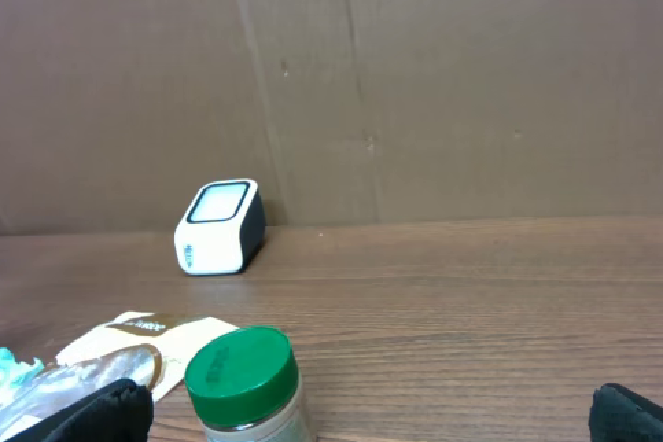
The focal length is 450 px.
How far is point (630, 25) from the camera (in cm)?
48.4
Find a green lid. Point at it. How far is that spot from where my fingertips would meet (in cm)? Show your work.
Where the fingertips would meet: at (377, 404), depth ≈ 9.5 cm
Green lid: at (240, 374), depth ≈ 26.3 cm
Forward = object depth - fingertip depth = 26.3 - 9.5 = 16.8 cm
Right of the fingertips ≈ -8.2 cm
Down from the fingertips ≈ 4.4 cm
Straight-line distance = sqrt(forward^2 + right^2 + down^2) = sqrt(16.8^2 + (-8.2)^2 + 4.4^2) = 19.2 cm
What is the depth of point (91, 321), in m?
0.507
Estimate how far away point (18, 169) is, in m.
0.798
